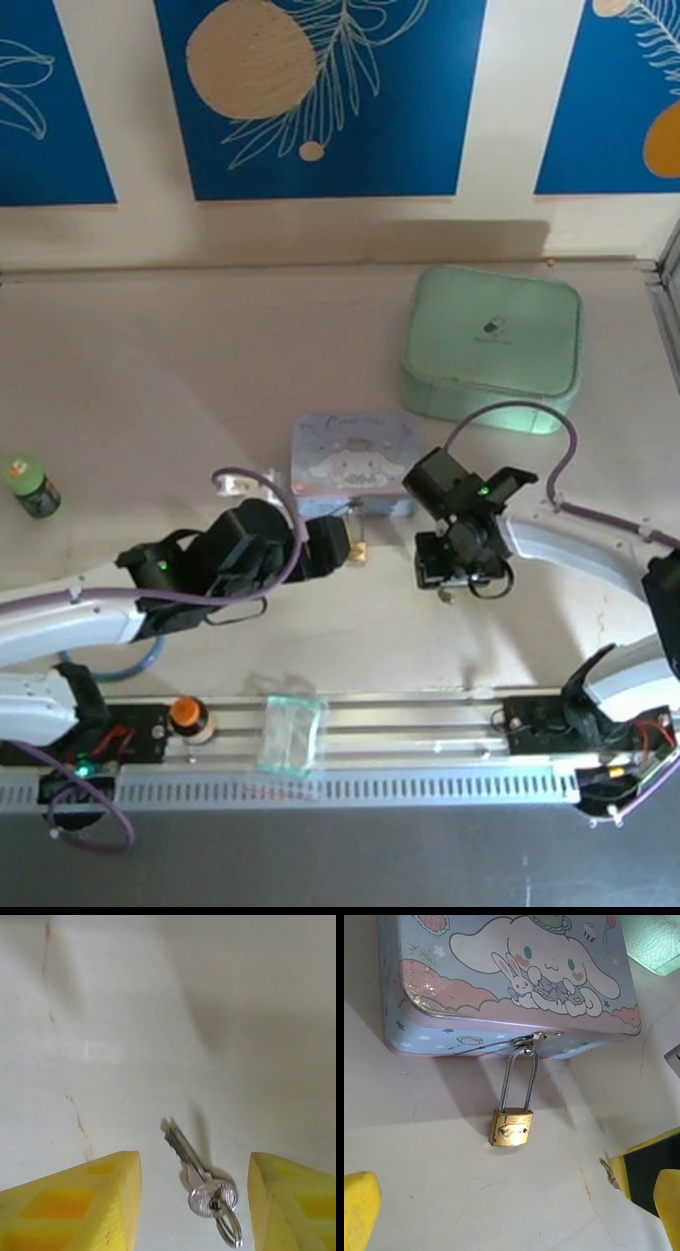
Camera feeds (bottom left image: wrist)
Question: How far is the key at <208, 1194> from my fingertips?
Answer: 0.026 meters

